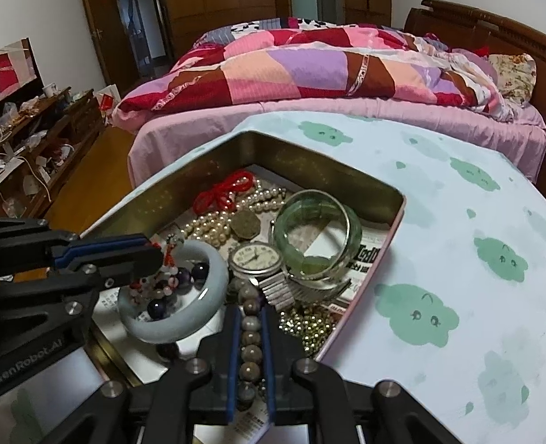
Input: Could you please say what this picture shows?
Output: A black gripper is reaching into an open box of beads, bangles and other jewellery.
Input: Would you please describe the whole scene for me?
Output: An open box holding beads, bangles and a watch sits on a pale surface with green patches, with a black gripper in front of it. Behind it is a bed with a colourful quilt and a wooden headboard. A cluttered low shelf stands on the left.
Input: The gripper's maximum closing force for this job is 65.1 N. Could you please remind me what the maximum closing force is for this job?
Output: The maximum closing force is 65.1 N.
Input: If you stretched a string from the wristwatch @ (255, 258) straight to the open gold tin @ (325, 166), how long would it be? Roughly is fine.
Output: 9 cm
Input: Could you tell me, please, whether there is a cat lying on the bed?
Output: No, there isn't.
Input: Guess how far the open gold tin @ (325, 166) is from the lens. Roughly is fine.
Output: 21 cm
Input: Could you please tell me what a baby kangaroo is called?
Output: A joey.
Input: Is the cluttered low cabinet @ (25, 150) nearer the camera than the wristwatch @ (255, 258), or is it the reverse?
Output: the wristwatch
